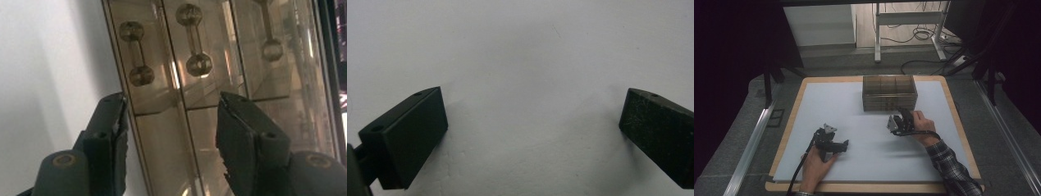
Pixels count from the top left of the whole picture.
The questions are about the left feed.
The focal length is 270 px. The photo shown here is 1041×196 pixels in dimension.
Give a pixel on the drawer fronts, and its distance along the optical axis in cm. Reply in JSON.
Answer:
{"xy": [178, 61], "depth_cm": 14.7}

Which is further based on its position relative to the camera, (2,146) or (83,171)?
(2,146)

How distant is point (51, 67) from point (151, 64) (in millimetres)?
54

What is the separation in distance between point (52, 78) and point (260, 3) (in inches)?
3.93

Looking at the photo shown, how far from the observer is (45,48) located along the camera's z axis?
0.389 feet

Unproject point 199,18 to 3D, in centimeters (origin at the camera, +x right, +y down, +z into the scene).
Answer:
(1.3, -4.0, 13.8)

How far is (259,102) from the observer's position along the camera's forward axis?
13.7cm

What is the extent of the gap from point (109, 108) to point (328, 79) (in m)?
0.095

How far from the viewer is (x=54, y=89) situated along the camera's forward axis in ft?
0.397

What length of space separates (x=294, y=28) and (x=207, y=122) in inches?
2.41

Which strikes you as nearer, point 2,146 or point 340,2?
point 2,146

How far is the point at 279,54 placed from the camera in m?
0.128

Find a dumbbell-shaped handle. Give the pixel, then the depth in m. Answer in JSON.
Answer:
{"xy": [192, 39], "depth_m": 0.142}

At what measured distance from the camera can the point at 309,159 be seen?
71 millimetres

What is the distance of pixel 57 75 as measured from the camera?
4.83 inches

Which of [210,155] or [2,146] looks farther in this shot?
[210,155]

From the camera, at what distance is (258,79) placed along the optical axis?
0.441 ft

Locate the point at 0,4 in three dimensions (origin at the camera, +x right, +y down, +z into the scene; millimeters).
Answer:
(-68, -37, 102)

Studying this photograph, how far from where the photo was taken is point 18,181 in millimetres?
102
